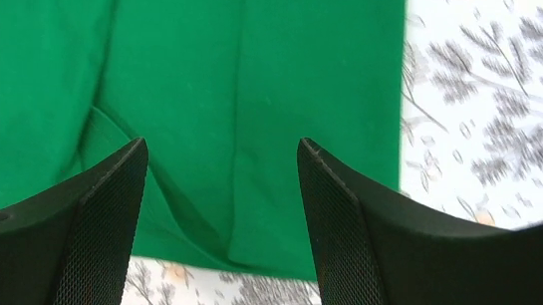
| hand lateral shift for the green cloth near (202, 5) (m) | left: 0.013 |
| camera-to-green cloth distance (m) | 0.244 |
